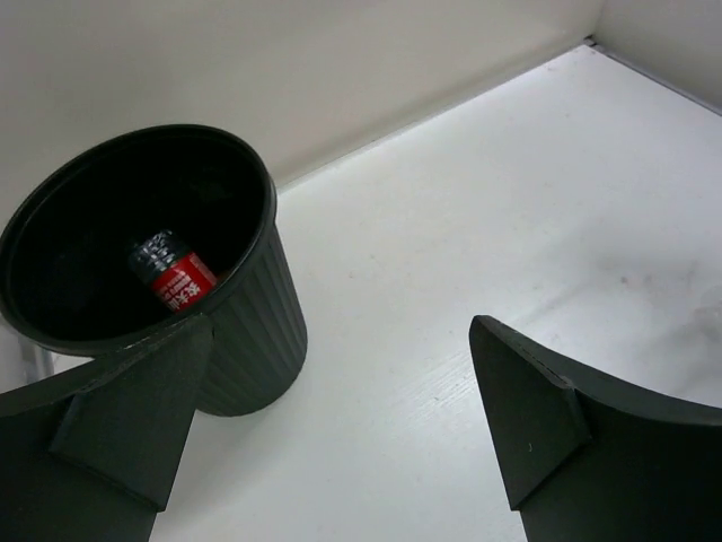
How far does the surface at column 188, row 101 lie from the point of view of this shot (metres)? 0.589
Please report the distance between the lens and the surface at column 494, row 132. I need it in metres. 0.768
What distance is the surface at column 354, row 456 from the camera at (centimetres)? 50.2
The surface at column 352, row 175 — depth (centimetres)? 74.9
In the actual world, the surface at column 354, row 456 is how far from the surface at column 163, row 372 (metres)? 0.433
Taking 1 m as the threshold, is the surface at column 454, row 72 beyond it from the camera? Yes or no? no
